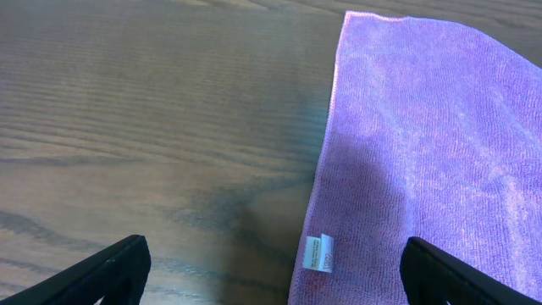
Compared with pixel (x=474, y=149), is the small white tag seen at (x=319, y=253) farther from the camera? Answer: nope
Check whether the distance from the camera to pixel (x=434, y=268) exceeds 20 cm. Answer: nope
